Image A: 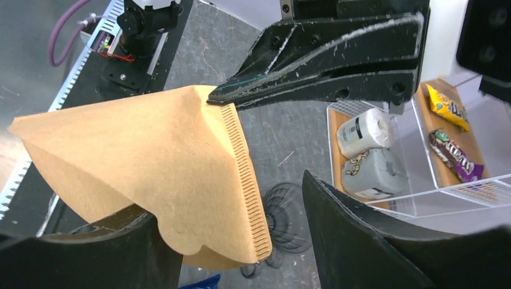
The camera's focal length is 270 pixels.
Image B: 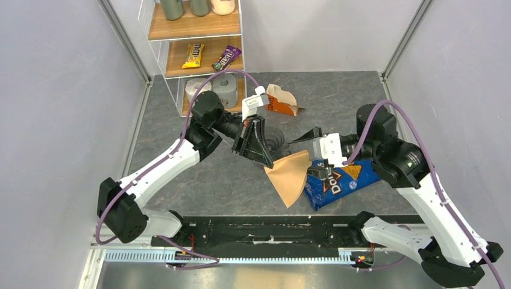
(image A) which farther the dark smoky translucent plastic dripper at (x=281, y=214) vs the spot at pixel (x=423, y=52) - The dark smoky translucent plastic dripper at (x=281, y=214)
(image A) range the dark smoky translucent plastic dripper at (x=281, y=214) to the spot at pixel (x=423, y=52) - 13 inches
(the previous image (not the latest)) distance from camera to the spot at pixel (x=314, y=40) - 7 inches
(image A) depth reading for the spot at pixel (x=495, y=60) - 6 inches
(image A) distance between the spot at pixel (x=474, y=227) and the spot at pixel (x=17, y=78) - 37 inches
